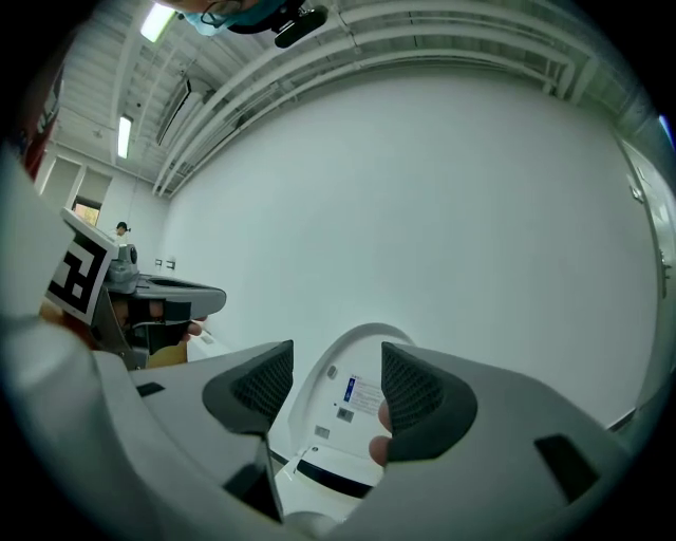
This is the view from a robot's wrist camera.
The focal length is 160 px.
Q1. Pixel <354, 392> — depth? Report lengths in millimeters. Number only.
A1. 400

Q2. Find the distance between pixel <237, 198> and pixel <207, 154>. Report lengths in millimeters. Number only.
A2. 1417

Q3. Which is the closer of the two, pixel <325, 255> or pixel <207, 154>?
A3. pixel <325, 255>

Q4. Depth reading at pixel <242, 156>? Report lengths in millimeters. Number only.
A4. 1109

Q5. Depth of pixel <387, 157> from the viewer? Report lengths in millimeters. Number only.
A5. 561

